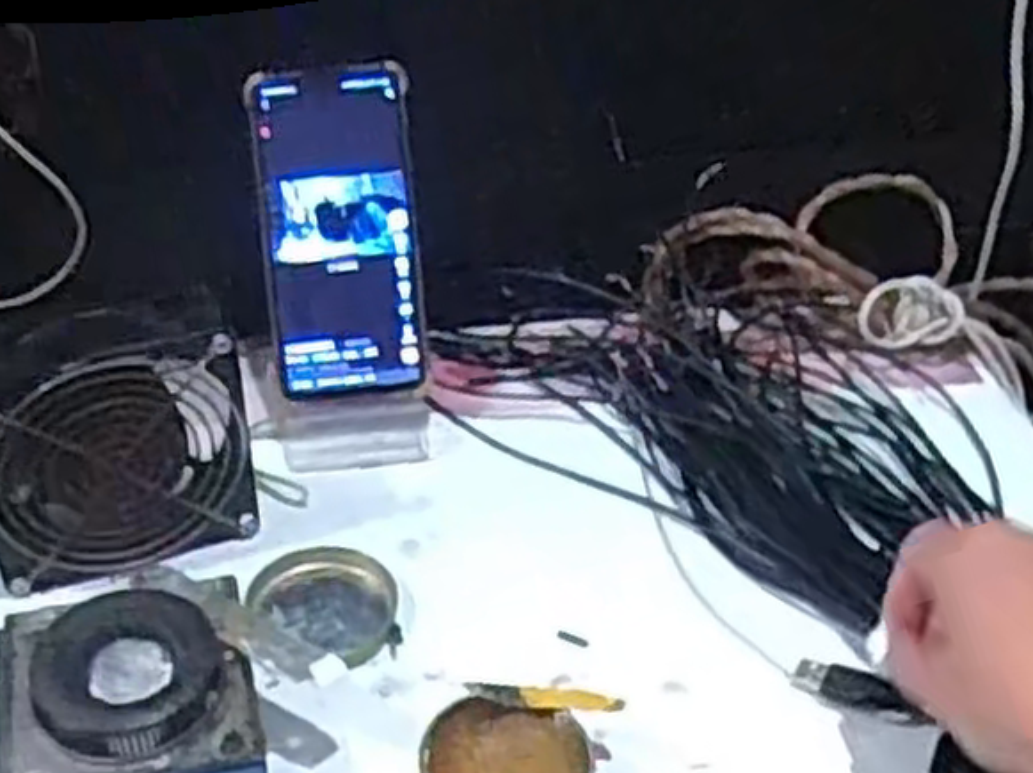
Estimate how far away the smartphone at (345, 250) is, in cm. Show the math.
Edges: (324, 67), (350, 395)
Actual span across the line of sight ≈ 16.5 cm
Span in pixels = √((350 − 324)² + (395 − 67)²) = 329 px
Focal length ≈ 1320 px
Depth = focal length × actual span ÷ span in pixels = 1320 × 16.5 ÷ 329 = 66.2 cm
